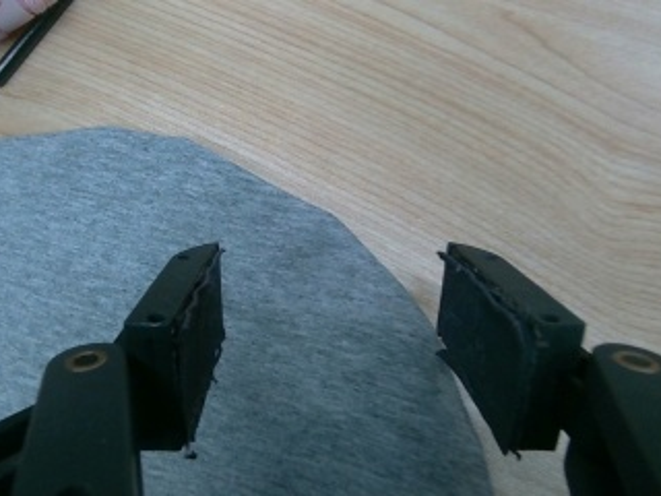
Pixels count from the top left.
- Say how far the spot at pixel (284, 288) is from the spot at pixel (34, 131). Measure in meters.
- About 0.097 meters apart.
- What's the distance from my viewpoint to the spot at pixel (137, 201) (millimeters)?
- Depth: 124 millimeters.
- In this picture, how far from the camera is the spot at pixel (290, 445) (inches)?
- It's roughly 4.2 inches from the lens.
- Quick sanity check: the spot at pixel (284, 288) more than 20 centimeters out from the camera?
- no
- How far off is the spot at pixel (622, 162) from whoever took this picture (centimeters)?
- The depth is 13.4 centimeters.
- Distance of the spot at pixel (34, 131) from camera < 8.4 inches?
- yes
